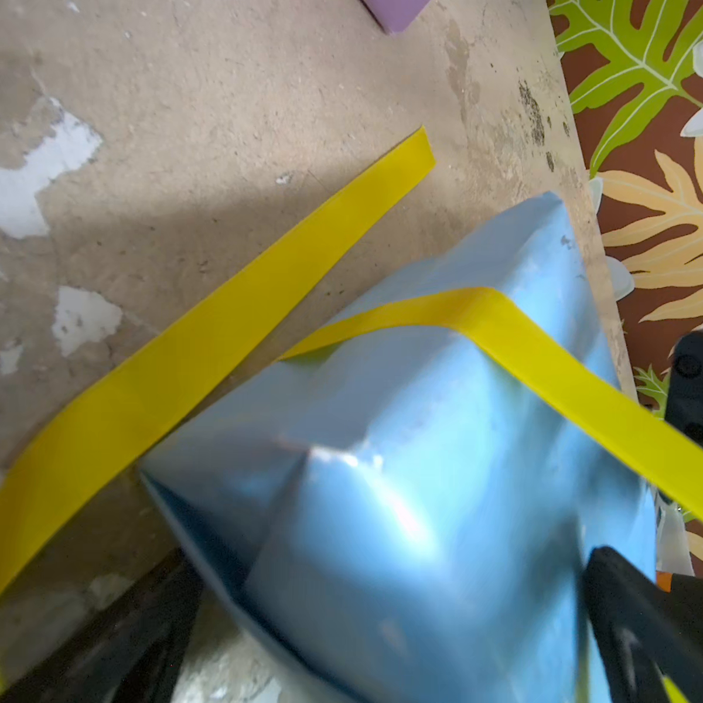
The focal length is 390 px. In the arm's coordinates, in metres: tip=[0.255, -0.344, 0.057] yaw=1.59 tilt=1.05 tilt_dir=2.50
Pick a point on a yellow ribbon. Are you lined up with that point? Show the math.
Yellow ribbon: at (122, 416)
Where the gripper would land if lowered straight down: (399, 570)
Gap right in the image ≈ -0.052 m
Gap up in the image ≈ 0.034 m
Image right, in the arm's axes = (cos(yaw), sin(yaw)) = (cos(1.59), sin(1.59)) = (-0.019, 1.000)
Image up, in the arm's axes = (-sin(yaw), cos(yaw)) = (-1.000, -0.019)
Move = gap right × image right + gap up × image up = -0.052 × (-0.019, 1.000) + 0.034 × (-1.000, -0.019) = (-0.033, -0.053) m
New position = tip + move = (0.255, -0.344) + (-0.033, -0.053) = (0.222, -0.397) m
Length of the move = √((-0.033)² + (-0.053)²) = 0.062 m
Lined up (within 0.02 m)? 0.062 ≥ 0.02, so no
